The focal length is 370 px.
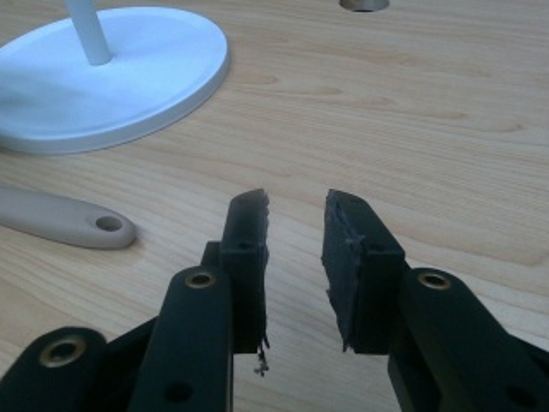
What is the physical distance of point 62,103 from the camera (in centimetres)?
26.0

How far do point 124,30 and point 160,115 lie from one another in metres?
0.15

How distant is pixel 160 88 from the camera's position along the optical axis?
265mm

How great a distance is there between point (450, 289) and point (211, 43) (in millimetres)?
292

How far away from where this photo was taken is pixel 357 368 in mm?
147

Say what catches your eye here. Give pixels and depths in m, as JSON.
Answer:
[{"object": "handle", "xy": [24, 210], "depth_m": 0.188}]

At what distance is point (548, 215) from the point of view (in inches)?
7.62

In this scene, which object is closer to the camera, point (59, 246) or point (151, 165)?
point (59, 246)

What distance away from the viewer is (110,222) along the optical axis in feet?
0.60

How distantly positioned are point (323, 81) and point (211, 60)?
87mm

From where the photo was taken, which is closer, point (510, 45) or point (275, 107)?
point (275, 107)

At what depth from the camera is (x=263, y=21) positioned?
1.173ft

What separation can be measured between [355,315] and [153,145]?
19.8 cm

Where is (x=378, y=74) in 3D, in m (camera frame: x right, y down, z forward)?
(0.079, -0.100, 0.286)

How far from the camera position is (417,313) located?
6.6 centimetres

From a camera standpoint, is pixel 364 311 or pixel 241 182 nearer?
pixel 364 311

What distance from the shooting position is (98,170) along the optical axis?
22.6 cm

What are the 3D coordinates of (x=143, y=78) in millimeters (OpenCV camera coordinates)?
(-99, -97, 277)
